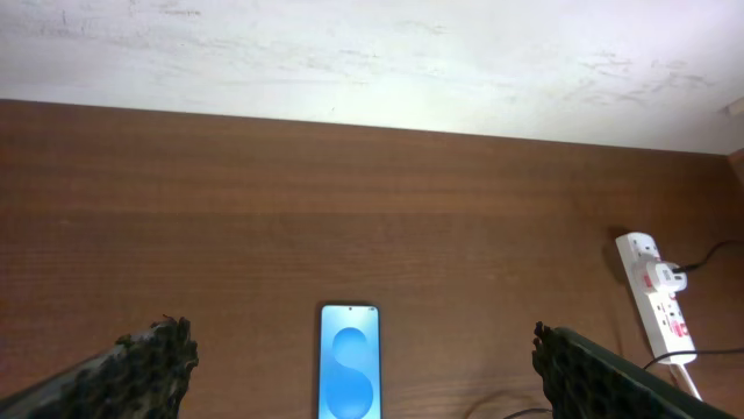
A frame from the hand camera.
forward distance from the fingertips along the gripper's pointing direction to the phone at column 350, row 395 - 228 millimeters
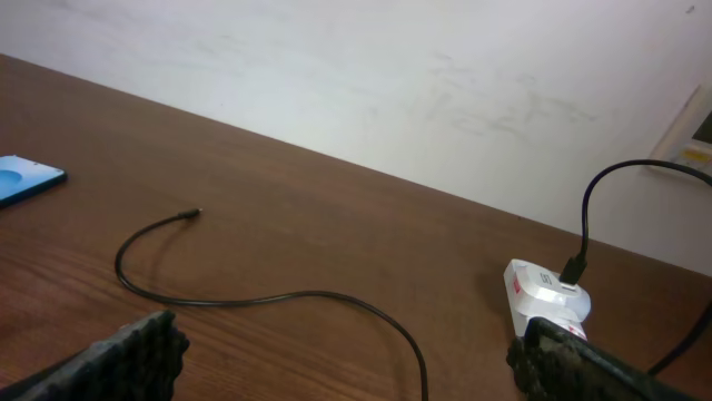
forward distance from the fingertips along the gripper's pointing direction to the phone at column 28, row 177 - 278 millimeters
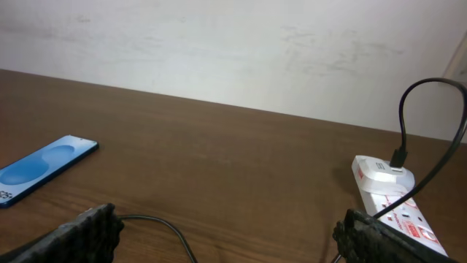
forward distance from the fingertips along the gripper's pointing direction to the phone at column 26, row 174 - 206 millimeters
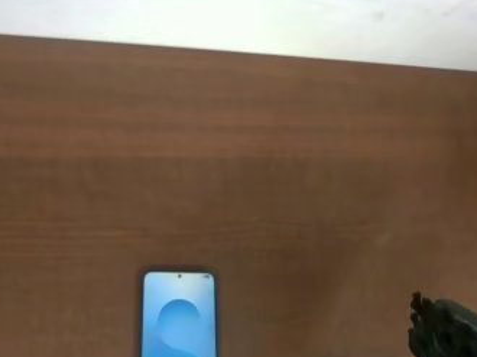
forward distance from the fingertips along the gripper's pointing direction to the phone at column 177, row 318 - 272 millimeters
